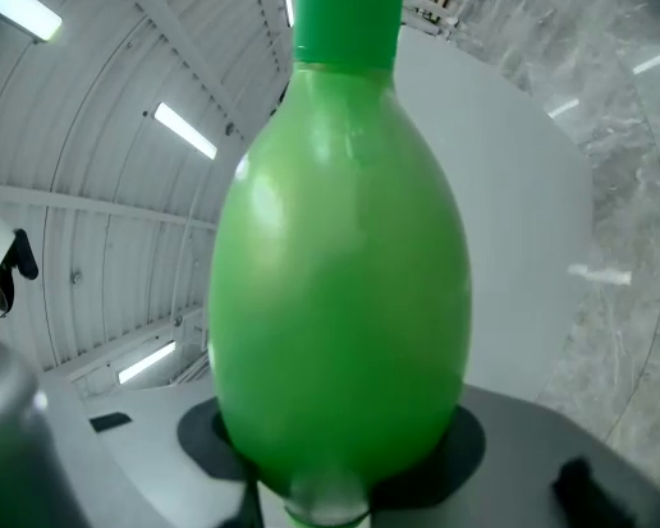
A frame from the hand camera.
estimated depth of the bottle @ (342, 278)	0.05 m
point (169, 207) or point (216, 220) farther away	Point (216, 220)
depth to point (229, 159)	3.23 m
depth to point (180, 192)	2.37 m
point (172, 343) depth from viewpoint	2.43 m
